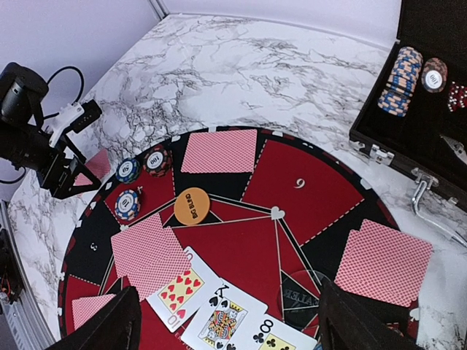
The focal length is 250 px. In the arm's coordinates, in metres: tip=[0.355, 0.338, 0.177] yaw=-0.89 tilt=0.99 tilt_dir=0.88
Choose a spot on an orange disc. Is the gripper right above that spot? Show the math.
Orange disc: at (193, 202)
Spot straight below the gripper: (277, 298)
Offset right in the image ≈ -0.094 m
Offset up in the image ≈ 0.119 m
Image right, in the arm's axes = (cos(yaw), sin(yaw)) = (cos(-0.89), sin(-0.89)) = (0.629, -0.777)
Image up, in the arm's axes = (-sin(yaw), cos(yaw)) = (0.777, 0.629)
Move = offset right × image right + offset up × image up = -0.094 × (0.629, -0.777) + 0.119 × (0.777, 0.629) = (0.033, 0.148) m
Target = tip + move = (0.355, 0.338) + (0.033, 0.148) = (0.388, 0.486) m
Length of the move = √(0.033² + 0.148²) = 0.152 m
Lined up (within 0.02 m)? 0.152 ≥ 0.02, so no
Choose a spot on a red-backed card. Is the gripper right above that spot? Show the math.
Red-backed card: at (383, 266)
Spot straight below the gripper: (277, 298)
Offset right in the image ≈ 0.113 m
Offset up in the image ≈ 0.017 m
Image right, in the arm's axes = (cos(yaw), sin(yaw)) = (cos(-0.89), sin(-0.89)) = (0.629, -0.777)
Image up, in the arm's axes = (-sin(yaw), cos(yaw)) = (0.777, 0.629)
Move = offset right × image right + offset up × image up = 0.113 × (0.629, -0.777) + 0.017 × (0.777, 0.629) = (0.084, -0.077) m
Target = tip + move = (0.355, 0.338) + (0.084, -0.077) = (0.439, 0.261) m
Length of the move = √(0.084² + (-0.077)²) = 0.114 m
Lined up (within 0.02 m)? 0.114 ≥ 0.02, so no
